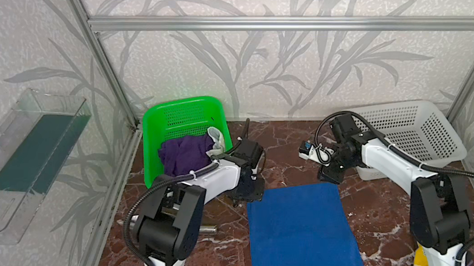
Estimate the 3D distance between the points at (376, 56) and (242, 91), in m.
0.471
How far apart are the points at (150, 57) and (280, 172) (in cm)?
56.1
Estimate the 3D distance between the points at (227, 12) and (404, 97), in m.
0.696
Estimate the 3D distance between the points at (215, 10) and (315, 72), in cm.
37.9
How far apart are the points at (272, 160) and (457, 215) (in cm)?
64.0
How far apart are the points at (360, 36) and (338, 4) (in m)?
0.132
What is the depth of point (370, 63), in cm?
110.7
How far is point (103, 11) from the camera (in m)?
0.954
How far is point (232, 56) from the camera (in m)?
1.084
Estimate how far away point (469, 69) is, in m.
1.119
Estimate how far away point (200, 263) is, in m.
0.898
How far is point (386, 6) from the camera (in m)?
0.955
